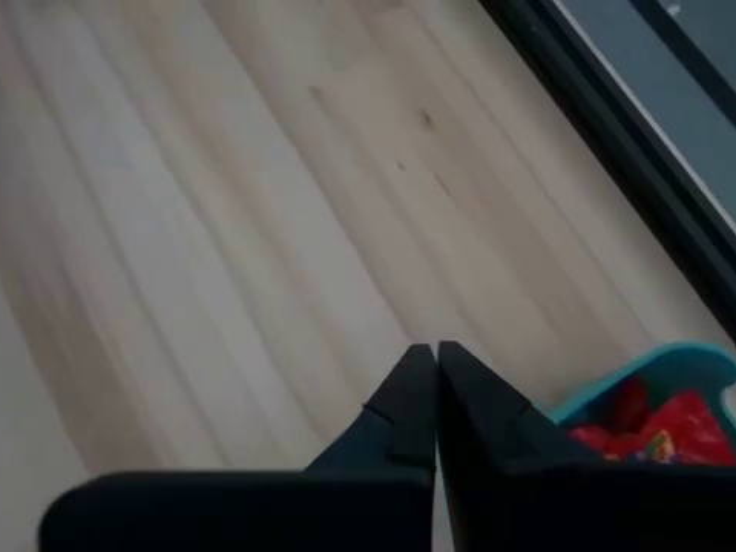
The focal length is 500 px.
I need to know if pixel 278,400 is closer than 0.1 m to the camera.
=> No.
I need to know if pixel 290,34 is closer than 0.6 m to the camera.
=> Yes.
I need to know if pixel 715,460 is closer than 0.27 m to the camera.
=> Yes.
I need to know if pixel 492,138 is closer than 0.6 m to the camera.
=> Yes.
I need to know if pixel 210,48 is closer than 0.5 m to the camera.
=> Yes.
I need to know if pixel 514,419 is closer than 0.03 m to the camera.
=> No.
